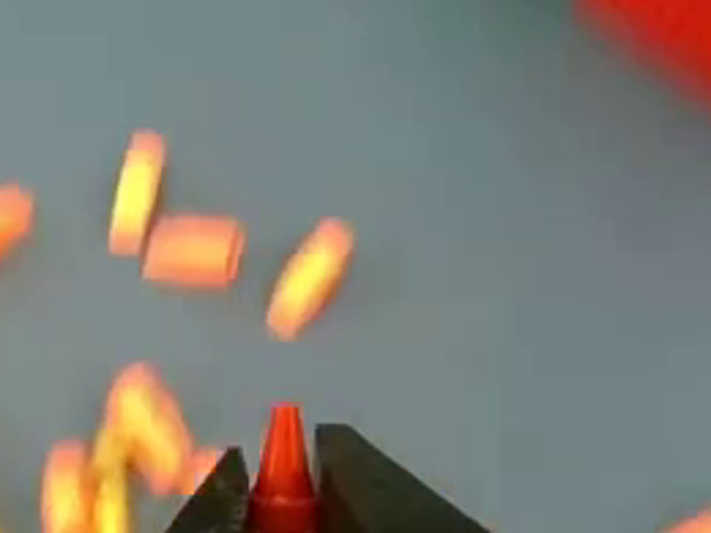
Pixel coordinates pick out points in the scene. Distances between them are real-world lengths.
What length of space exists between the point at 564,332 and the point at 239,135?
104 millimetres

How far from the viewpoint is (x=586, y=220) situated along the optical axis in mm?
261

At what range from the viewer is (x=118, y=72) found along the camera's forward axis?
10.59 inches

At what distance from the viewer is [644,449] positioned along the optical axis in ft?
0.745

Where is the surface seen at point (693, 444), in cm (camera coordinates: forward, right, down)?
(22.9, 7.8, 4.3)

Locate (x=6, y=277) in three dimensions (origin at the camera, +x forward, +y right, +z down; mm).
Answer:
(225, -93, 3)

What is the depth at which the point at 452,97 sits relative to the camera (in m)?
0.280

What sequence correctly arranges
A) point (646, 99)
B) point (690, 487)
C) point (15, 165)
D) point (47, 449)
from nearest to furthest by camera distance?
point (47, 449) → point (690, 487) → point (15, 165) → point (646, 99)

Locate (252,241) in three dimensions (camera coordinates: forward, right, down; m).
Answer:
(0.242, -0.029, -0.007)

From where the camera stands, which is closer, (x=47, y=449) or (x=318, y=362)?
(x=47, y=449)

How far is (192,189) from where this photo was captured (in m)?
0.249

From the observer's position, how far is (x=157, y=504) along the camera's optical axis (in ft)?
0.655

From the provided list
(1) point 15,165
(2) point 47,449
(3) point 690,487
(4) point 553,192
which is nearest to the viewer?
(2) point 47,449

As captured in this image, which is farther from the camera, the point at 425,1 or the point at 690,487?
the point at 425,1

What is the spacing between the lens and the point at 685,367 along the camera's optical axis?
0.241 m

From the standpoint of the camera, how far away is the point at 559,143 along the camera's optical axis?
0.275m

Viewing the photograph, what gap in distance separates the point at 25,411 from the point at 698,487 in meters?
0.160

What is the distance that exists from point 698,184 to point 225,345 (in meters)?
0.142

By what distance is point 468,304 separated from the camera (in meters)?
0.242

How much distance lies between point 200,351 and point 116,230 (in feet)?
0.141

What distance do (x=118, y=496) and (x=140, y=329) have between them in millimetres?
47

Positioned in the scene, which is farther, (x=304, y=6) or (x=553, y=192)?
(x=304, y=6)

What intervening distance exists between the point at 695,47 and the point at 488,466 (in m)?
0.141
